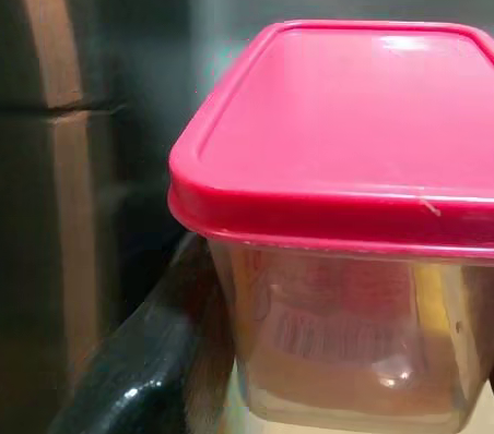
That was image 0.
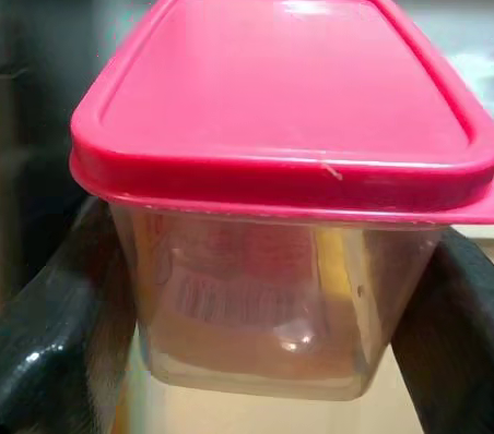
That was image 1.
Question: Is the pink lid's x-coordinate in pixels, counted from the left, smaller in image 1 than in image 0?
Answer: yes

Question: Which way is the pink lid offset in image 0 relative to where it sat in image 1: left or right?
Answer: right

